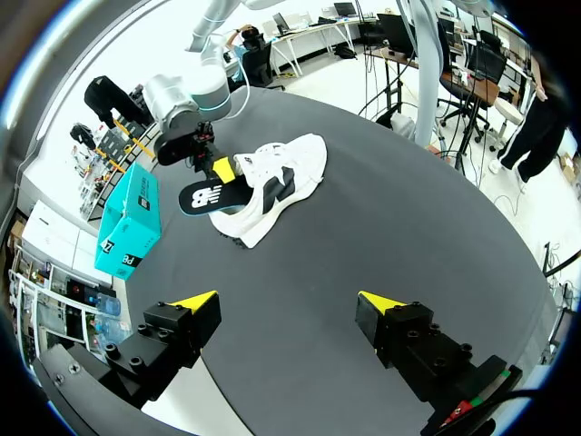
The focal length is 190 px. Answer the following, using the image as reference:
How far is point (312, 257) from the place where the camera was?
1.075ft

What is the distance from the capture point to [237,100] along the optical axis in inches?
31.83

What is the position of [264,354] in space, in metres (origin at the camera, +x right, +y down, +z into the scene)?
(-0.042, 0.230, 0.275)

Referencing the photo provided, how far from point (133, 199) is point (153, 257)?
208 millimetres

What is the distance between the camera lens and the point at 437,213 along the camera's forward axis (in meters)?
0.274

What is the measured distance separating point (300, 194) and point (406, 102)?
211.6 centimetres

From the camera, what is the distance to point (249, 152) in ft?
1.747

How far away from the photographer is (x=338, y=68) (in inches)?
87.88

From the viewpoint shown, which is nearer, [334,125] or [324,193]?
[324,193]

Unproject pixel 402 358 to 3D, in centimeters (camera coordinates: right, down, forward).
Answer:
(4.3, 5.1, 4.9)

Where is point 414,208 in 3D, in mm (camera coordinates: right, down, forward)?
(229, -26, 295)

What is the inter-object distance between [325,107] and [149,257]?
2.460 ft

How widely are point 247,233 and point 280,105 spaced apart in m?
0.515

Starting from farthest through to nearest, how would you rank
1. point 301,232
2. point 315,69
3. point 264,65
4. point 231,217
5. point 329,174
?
point 315,69
point 264,65
point 329,174
point 301,232
point 231,217

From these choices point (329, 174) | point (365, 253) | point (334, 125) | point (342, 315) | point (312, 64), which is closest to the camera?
point (342, 315)

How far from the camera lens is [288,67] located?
2.807 meters

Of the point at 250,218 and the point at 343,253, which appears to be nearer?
the point at 343,253

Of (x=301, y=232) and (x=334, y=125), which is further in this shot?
(x=334, y=125)

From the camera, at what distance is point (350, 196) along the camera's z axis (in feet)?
1.158

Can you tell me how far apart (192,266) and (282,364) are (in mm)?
305

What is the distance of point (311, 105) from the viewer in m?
0.543

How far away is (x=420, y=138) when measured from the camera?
705mm

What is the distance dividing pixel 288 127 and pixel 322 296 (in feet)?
1.540
